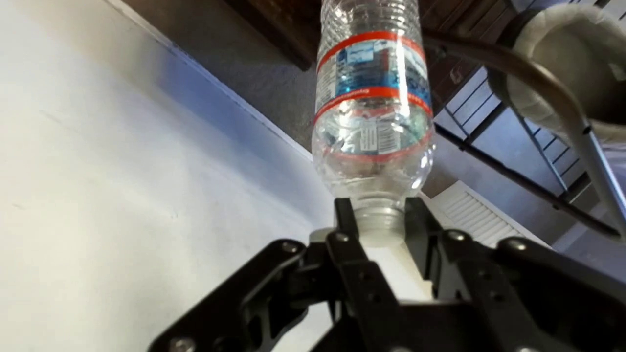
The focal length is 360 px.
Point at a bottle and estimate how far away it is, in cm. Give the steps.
Pixel: (374, 98)
Endpoints: (314, 117), (432, 117)
Apparent size = 432 - 314 = 118 px
Physical size ~ 6.0 cm
Distance = focal length * physical size / apparent size = 360 * 6.0 / 118 = 18.3 cm
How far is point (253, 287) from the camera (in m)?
0.099
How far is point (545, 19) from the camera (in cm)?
25.5
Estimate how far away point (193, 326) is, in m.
0.085
